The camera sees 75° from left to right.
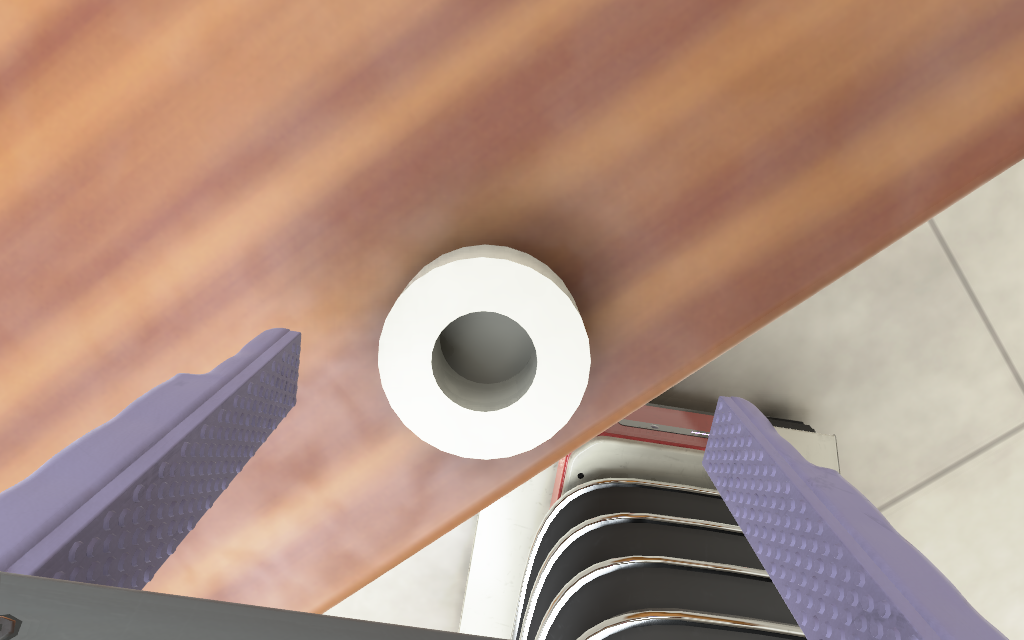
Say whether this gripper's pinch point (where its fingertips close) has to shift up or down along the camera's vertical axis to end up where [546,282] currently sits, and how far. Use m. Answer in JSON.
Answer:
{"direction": "up", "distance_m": 0.036}

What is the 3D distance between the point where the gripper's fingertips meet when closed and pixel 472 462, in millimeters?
54

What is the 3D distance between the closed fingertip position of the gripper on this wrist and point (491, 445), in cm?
2.2

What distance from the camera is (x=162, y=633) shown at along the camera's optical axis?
0.220 feet

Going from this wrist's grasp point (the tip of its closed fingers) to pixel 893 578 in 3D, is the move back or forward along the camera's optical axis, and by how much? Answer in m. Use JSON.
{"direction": "back", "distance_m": 0.088}

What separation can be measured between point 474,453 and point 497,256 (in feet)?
0.216

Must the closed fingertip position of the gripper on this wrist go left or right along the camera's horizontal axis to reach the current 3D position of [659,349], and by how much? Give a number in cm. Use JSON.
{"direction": "right", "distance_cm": 5.4}

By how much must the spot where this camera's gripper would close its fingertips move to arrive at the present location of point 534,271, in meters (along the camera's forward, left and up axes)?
(-0.002, -0.008, 0.040)

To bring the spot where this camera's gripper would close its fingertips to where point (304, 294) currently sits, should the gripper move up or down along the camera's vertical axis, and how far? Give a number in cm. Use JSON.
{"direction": "up", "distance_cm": 3.4}

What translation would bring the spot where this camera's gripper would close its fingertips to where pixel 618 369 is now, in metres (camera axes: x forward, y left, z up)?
(0.034, -0.040, 0.007)

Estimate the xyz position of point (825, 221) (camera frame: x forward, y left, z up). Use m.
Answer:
(0.227, -0.107, 0.034)

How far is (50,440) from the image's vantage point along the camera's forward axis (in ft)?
0.812

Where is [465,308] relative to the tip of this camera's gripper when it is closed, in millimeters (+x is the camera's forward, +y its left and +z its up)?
(1, 13, 28)

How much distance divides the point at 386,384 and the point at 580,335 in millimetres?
64

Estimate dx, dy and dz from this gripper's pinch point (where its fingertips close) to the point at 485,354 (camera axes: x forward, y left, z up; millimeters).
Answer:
(32, 8, 12)

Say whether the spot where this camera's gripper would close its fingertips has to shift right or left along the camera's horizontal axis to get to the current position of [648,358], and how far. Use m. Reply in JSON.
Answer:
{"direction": "right", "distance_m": 0.051}

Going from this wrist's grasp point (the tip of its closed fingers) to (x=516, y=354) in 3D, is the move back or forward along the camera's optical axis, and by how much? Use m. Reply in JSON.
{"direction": "forward", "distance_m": 0.032}

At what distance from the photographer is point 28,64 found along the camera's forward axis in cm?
21.3

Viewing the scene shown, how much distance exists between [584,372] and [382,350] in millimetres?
65

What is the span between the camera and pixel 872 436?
1.096 m
